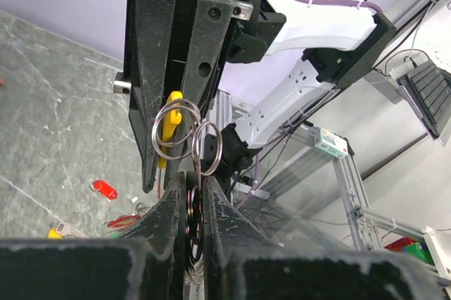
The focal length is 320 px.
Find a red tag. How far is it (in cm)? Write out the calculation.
Pixel: (99, 186)
Edge pixels: (93, 181), (116, 197)
Size in pixels = √((116 - 93)² + (197 - 181)²) = 28 px
Real size ≈ 5.2 cm
Distance = focal length × real size / size in pixels = 320 × 5.2 / 28 = 59.4 cm
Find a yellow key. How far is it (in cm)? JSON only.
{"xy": [172, 118], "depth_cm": 17.9}
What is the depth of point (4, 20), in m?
0.729
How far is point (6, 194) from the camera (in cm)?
52.0
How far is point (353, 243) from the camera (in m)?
0.932
